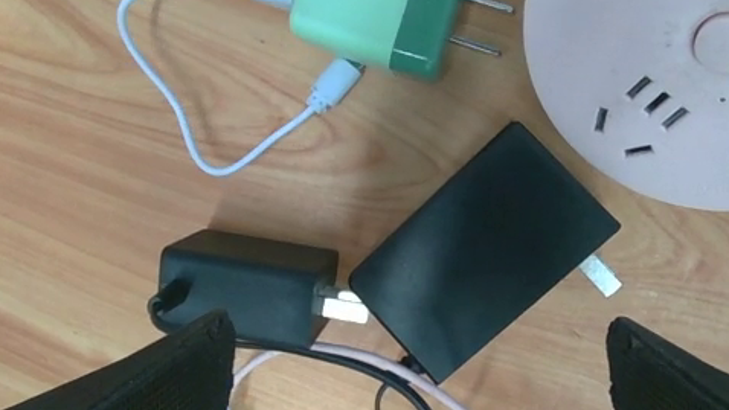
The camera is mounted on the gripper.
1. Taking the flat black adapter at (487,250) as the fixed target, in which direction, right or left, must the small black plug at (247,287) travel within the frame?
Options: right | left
right
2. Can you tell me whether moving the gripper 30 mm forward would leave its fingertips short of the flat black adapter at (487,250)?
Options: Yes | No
Yes
